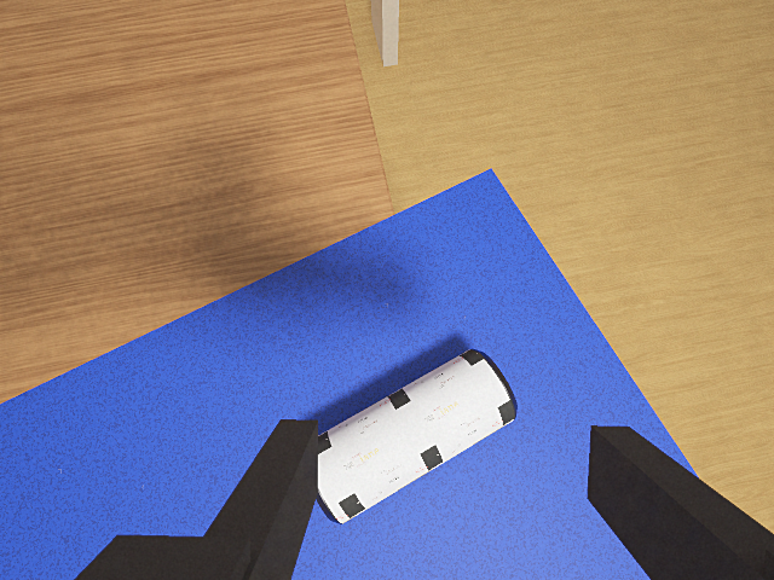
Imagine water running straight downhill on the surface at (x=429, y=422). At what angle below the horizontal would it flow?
1 deg
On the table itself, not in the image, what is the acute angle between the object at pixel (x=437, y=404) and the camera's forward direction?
61 deg
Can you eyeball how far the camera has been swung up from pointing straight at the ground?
17 deg
